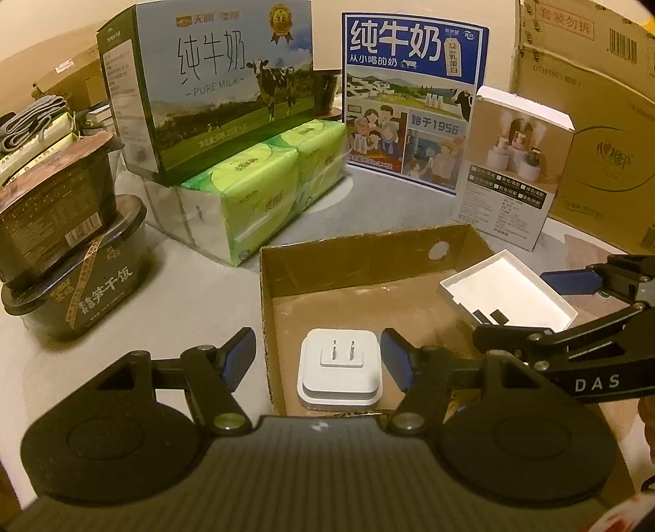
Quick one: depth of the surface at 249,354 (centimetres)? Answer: 12.6
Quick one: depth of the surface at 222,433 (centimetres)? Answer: 5.6
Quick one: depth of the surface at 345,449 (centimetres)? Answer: 5.2
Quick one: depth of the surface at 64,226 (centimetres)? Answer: 20.9
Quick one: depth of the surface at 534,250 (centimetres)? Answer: 35.0
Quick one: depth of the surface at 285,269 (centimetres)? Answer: 27.1
